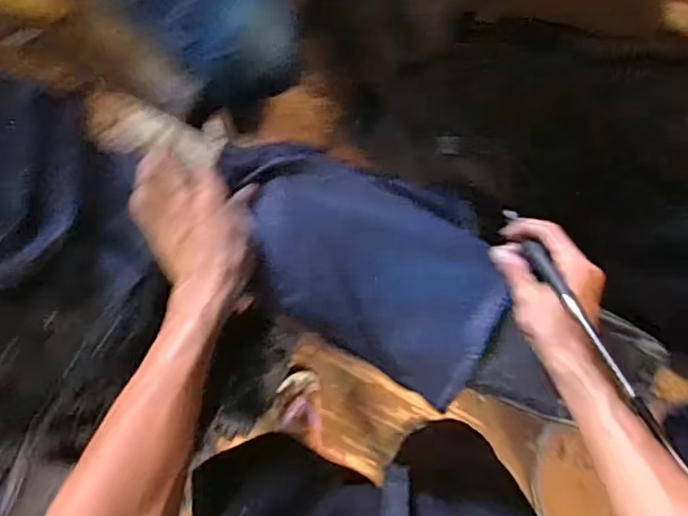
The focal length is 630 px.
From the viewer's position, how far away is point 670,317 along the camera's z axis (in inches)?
59.07

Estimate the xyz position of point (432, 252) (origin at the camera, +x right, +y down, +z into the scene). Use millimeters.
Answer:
(90, -5, 640)

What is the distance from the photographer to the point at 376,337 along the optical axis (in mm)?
622

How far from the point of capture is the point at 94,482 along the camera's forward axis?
39.7 cm

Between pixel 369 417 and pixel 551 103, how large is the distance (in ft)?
2.771

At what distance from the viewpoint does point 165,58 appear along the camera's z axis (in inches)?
27.49

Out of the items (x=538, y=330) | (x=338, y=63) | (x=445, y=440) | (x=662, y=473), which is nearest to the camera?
(x=662, y=473)

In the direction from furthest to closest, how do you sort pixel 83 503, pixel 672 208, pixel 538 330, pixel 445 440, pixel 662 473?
pixel 672 208, pixel 445 440, pixel 538 330, pixel 662 473, pixel 83 503

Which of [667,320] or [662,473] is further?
[667,320]

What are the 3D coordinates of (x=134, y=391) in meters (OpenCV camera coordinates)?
(-0.152, 0.097, 0.461)

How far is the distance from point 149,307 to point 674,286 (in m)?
1.279

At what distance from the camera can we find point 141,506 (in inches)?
15.95

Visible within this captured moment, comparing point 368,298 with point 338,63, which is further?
point 338,63

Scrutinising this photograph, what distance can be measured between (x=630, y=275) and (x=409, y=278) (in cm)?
114.2

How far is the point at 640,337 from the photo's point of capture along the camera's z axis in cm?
65.6

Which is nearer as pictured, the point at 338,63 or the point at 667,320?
the point at 338,63

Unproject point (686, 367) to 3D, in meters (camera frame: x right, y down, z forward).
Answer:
(0.792, 0.253, 1.467)

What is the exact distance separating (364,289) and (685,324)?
1140 millimetres

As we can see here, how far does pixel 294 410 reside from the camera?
1.435 meters

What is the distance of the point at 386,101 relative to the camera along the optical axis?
122.2 centimetres

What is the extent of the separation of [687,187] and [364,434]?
932 millimetres

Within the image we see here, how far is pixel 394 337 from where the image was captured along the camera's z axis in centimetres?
62.2

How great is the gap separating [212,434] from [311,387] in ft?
0.818
